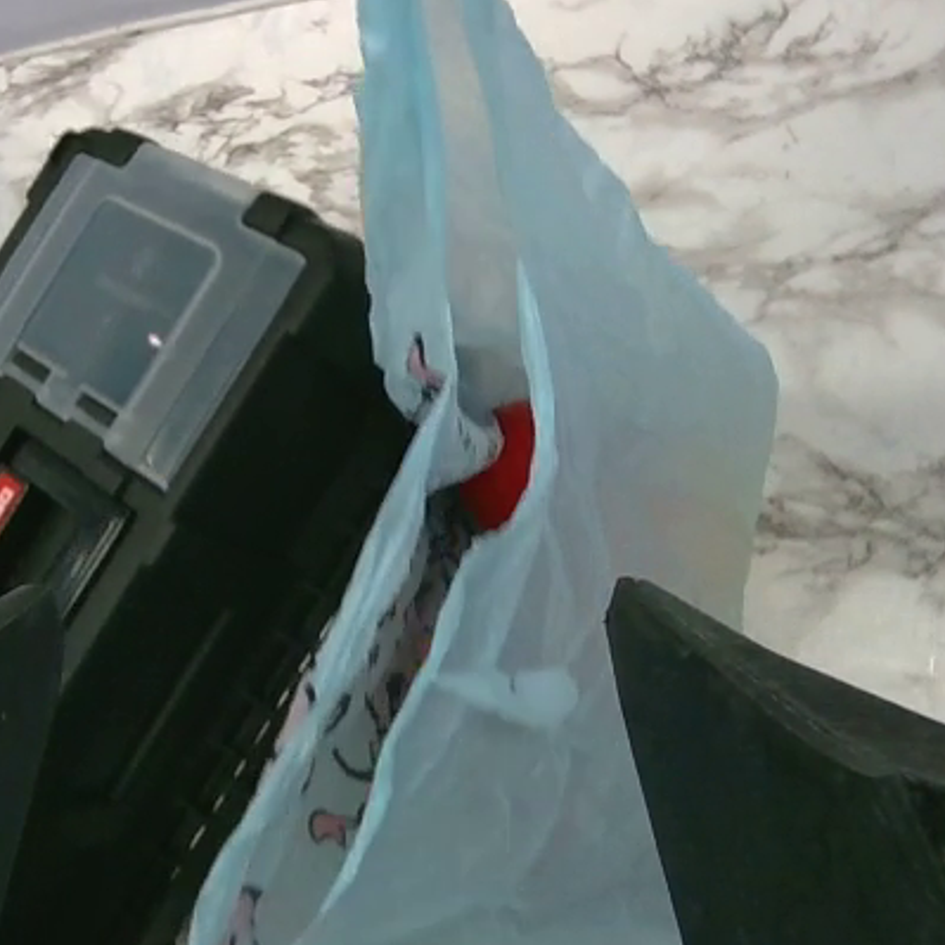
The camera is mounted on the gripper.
1. How far are the fingers' ends from the bag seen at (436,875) (mm)?
approx 147 mm
